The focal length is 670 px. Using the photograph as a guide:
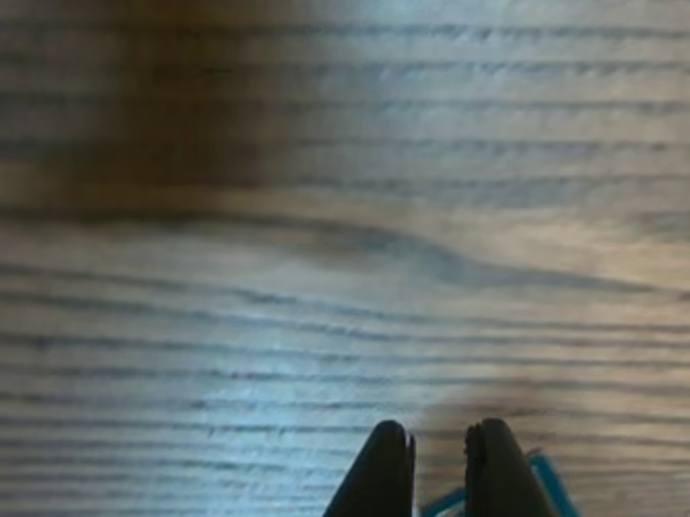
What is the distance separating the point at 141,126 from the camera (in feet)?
0.35

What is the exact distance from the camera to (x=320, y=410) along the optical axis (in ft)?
0.43

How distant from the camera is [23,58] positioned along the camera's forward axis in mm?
102

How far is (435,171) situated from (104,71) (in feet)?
0.18

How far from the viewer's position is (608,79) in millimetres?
111

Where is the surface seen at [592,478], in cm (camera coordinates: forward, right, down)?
(14.4, 5.4, 4.9)

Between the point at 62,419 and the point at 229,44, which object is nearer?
the point at 229,44

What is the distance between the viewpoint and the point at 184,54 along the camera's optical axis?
10.4cm

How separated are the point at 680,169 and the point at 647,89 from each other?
1.8 centimetres

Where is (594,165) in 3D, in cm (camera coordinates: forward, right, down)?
(11.7, 4.6, -1.7)

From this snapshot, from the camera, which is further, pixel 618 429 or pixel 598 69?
pixel 618 429

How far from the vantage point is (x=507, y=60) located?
0.356 feet

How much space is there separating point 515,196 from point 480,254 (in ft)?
0.04

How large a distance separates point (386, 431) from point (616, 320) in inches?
2.51

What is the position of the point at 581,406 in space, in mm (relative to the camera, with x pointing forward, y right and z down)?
(137, 50, 31)

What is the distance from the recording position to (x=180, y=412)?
0.13m

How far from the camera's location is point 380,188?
4.52 inches

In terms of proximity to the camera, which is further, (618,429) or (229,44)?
(618,429)

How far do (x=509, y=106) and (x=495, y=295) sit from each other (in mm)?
36

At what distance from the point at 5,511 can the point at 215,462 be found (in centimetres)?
3.7

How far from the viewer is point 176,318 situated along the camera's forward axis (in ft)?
0.39
